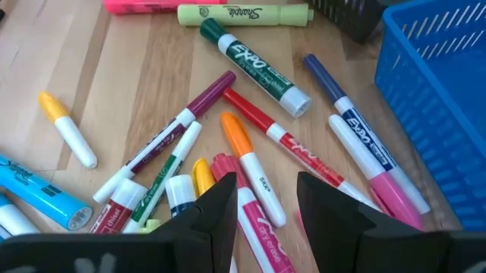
Q1. How far would my fingertips travel in a straight line to get to the pink-red marker at (x=260, y=120)?
A1. Around 7.5 cm, I'd say.

Q2. Need the left-right offset of the blue perforated plastic basket at (x=446, y=25) wrt the fingertips.
A2. About 12.5 cm to the right, I think.

Q3. What's the lateral misalignment of the orange-capped marker at (x=235, y=131) relative to the jaws?
A3. Just about 1.7 cm to the left.

Q4. Compute the lateral displacement of the yellow-capped marker at (x=56, y=112) from the center of the fingertips.
A4. Should be 16.2 cm to the left.

Q5. the depth at the blue perforated plastic basket at (x=446, y=25)?
A5. Roughly 16.4 cm from the viewpoint.

